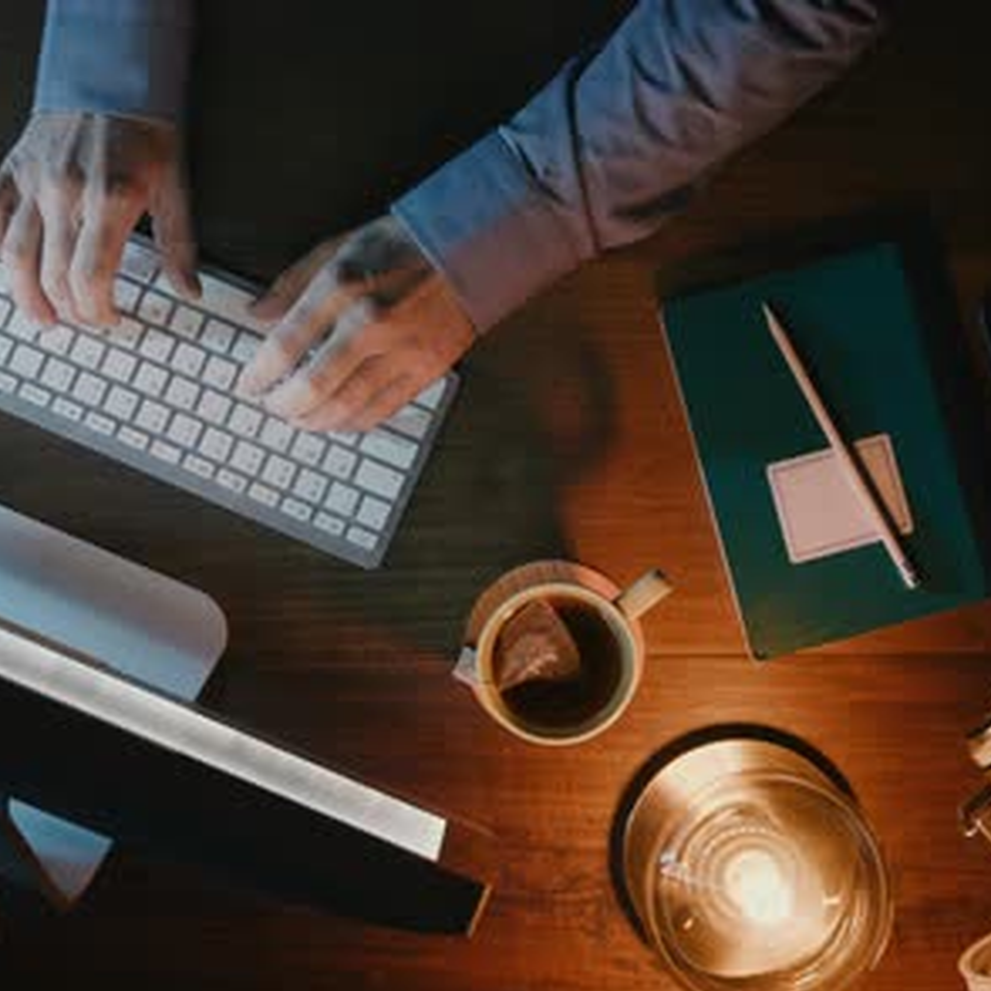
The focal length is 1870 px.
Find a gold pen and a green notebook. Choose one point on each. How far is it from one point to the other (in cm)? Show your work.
Gold pen: at (844, 453), depth ≈ 99.6 cm
Green notebook: at (780, 429), depth ≈ 101.0 cm
Difference across the image ≈ 3.5 cm
Depth difference = 101.0 - 99.6 = 1.4 cm
Distance = sqrt(difference across the image^2 + depth difference^2) = sqrt(3.5^2 + 1.4^2) = 3.8 cm
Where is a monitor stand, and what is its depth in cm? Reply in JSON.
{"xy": [62, 621], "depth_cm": 99.6}
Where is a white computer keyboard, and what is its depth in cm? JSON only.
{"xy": [176, 402], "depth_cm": 100.5}
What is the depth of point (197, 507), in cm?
102.1
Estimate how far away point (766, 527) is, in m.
1.01
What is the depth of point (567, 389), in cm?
102.6
